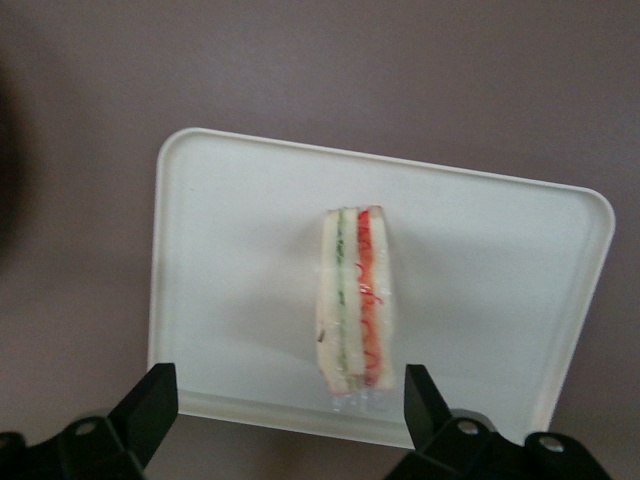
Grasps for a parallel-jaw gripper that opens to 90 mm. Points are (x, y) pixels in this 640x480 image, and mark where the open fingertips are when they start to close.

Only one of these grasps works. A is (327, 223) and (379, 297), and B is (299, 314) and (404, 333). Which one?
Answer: B

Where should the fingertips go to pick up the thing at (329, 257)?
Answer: [[302, 298], [401, 295]]

